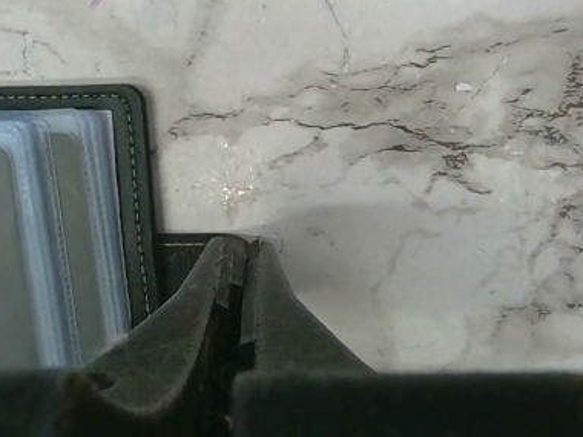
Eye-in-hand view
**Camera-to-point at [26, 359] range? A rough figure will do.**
182 millimeters

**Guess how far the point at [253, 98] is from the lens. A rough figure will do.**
165 millimeters

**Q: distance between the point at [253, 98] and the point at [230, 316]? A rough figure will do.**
77 millimeters

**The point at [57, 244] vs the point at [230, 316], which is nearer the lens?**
The point at [230, 316]

